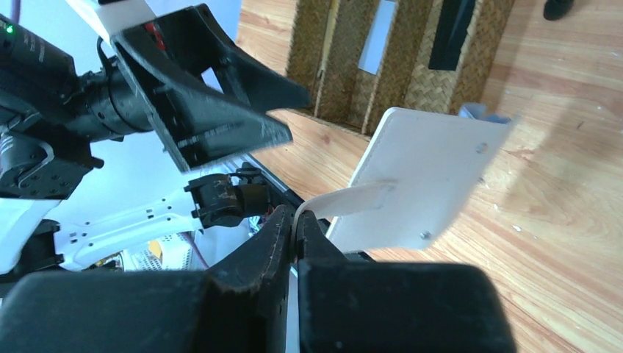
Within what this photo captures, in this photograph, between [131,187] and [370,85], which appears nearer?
[370,85]

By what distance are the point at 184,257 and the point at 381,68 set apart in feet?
2.704

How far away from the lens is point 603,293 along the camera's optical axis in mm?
255

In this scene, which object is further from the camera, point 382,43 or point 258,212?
point 258,212

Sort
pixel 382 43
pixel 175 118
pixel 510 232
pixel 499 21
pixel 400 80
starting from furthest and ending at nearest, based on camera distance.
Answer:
pixel 382 43 → pixel 400 80 → pixel 510 232 → pixel 499 21 → pixel 175 118

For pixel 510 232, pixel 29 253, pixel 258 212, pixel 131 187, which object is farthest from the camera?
pixel 131 187

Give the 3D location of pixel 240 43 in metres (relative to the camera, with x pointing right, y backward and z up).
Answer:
(-0.144, -0.666, 0.279)

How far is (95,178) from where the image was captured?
69.8 cm

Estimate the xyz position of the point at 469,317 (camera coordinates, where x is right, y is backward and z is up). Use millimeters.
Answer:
(16, -30, -14)

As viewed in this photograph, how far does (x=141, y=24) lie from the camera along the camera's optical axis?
209 mm

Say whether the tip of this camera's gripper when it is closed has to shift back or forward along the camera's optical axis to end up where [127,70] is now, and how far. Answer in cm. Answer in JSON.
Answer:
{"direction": "forward", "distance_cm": 4.3}

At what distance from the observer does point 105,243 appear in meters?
0.450

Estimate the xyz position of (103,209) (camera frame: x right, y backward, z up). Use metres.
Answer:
(-0.484, -0.740, -0.083)

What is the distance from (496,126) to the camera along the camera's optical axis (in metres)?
0.189

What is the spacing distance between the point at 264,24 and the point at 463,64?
1.413 ft

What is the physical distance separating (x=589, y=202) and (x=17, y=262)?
63.5cm

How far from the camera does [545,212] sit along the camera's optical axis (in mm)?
280

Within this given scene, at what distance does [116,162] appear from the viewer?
0.711 m

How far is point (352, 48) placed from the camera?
1.333ft

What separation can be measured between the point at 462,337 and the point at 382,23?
0.423 m

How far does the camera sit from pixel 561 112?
10.49 inches

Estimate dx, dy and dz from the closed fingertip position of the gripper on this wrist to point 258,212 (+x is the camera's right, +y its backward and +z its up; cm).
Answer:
(-8.7, -43.5, -5.3)

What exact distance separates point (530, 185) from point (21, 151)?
443 mm

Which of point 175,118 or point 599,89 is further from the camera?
point 599,89

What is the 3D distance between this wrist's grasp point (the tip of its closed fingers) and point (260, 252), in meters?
0.059

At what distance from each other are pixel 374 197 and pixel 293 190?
392mm

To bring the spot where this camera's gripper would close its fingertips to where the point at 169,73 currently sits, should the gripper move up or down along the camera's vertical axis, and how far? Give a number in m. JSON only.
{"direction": "up", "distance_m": 0.082}
